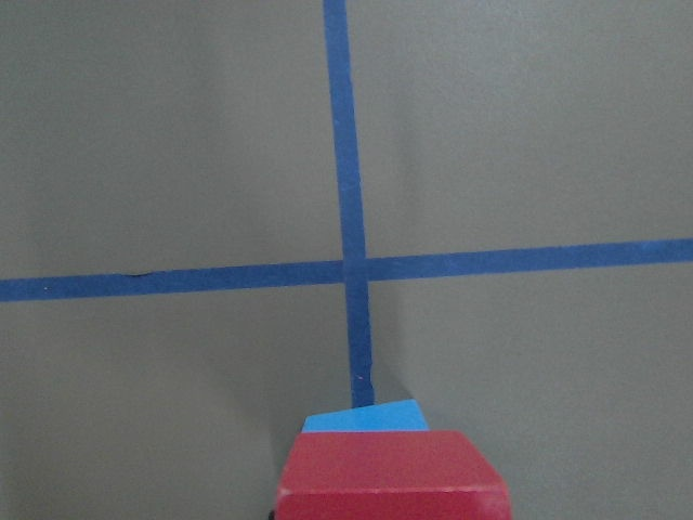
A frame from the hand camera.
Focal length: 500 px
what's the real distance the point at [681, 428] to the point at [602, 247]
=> 8.3cm
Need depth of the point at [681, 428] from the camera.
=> 21.1cm
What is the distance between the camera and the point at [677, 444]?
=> 21.1cm
